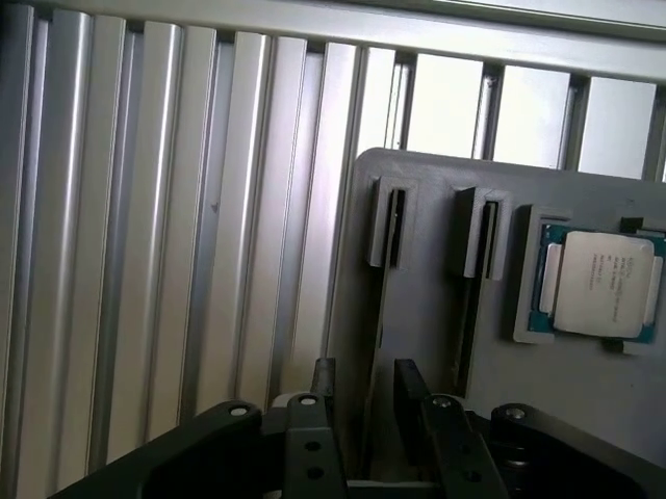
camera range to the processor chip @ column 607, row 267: 17 cm.
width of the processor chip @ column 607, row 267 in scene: 4 cm.
